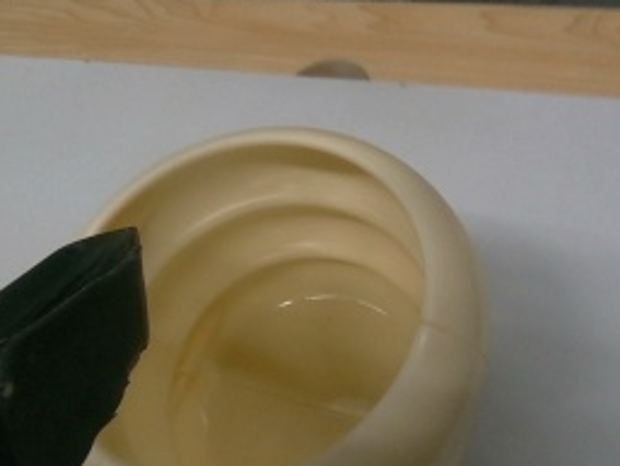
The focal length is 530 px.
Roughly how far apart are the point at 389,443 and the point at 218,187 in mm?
81

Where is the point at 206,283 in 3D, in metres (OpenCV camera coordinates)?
(-0.030, 0.015, 0.159)

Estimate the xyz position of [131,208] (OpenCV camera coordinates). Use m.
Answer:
(-0.046, -0.006, 0.138)

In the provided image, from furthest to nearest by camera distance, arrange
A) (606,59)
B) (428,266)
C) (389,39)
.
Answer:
(389,39)
(606,59)
(428,266)

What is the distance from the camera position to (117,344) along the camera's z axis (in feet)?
0.257

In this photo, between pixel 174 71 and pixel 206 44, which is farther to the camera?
pixel 206 44

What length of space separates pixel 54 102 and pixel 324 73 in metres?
0.161

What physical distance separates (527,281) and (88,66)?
28.6cm

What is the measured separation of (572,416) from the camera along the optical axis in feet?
0.566

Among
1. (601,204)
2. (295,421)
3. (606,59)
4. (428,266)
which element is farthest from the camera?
(606,59)

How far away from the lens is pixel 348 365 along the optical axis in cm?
18.7

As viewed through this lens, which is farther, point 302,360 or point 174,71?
point 174,71

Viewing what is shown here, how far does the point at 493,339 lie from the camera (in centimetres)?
19.2

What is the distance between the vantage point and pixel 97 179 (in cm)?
27.6

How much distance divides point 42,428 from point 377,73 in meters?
0.281

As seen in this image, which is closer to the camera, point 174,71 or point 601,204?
point 601,204

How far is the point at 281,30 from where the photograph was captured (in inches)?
13.77

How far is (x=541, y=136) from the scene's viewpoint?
9.35 inches

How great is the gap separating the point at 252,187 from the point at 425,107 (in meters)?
0.147

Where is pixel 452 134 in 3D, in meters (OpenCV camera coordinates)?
(0.069, -0.048, 0.248)

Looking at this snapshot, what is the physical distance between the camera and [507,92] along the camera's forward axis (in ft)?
0.839

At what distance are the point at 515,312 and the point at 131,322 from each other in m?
0.156

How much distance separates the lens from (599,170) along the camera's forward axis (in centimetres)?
22.1
